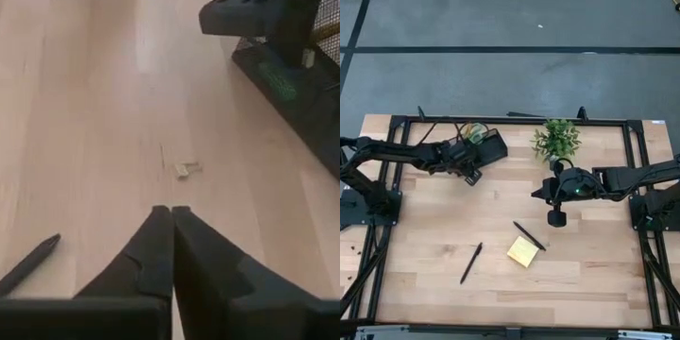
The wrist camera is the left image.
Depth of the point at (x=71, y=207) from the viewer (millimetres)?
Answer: About 274 millimetres.
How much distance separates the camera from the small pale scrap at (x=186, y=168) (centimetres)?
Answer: It's about 31.4 centimetres away.
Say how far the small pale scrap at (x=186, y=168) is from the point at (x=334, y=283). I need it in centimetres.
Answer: I get 14.1 centimetres.
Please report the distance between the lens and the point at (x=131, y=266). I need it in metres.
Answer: The depth is 0.068 metres.
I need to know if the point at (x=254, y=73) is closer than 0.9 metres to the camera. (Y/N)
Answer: Y.
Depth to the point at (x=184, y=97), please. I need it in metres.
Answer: The point at (x=184, y=97) sits about 0.357 metres away.
